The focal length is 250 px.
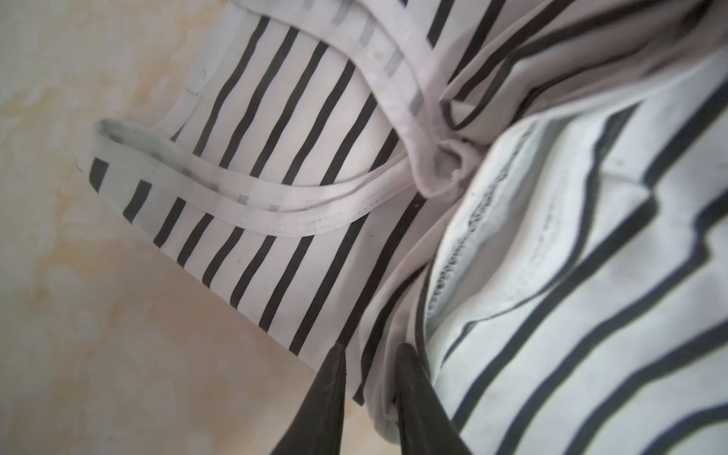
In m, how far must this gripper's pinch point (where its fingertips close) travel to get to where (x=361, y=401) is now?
0.05

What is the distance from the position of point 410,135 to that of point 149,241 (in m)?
0.16

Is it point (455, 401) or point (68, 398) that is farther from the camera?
point (68, 398)

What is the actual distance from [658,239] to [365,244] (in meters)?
0.10

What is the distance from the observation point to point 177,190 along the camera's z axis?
0.481 ft

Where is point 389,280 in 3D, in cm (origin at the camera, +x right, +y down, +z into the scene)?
(1.0, 2.4, 10.6)

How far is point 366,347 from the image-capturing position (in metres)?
0.11

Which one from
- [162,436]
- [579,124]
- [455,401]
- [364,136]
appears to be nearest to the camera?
[579,124]

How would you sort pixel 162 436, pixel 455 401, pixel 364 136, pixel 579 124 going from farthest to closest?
pixel 162 436
pixel 364 136
pixel 455 401
pixel 579 124

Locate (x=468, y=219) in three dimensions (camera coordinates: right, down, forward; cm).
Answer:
(3.2, 0.0, 8.0)

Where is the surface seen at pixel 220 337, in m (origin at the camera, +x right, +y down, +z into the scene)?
(-0.081, 0.061, 0.142)

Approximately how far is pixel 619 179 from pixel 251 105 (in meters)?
0.15

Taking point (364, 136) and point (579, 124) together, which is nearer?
point (579, 124)

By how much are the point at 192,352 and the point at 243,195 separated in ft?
0.29

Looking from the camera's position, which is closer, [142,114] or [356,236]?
[356,236]

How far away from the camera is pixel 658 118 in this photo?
66 millimetres

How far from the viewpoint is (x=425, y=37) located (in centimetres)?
12.2

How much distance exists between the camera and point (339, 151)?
0.13 meters

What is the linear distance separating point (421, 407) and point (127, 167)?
0.624 ft

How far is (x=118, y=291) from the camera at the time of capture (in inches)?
6.07

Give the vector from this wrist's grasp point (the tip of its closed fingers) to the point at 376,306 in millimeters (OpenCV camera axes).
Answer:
(5, -16, 14)

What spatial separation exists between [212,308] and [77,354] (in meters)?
0.10

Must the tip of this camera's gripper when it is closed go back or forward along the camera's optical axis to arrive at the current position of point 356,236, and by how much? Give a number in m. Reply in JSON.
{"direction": "forward", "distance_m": 0.034}

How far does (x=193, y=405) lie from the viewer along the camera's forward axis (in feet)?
0.47

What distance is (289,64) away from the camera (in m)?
0.13

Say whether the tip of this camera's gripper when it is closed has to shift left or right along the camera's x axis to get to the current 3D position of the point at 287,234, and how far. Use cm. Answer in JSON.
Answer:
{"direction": "left", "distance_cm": 4.1}

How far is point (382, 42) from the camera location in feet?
0.41
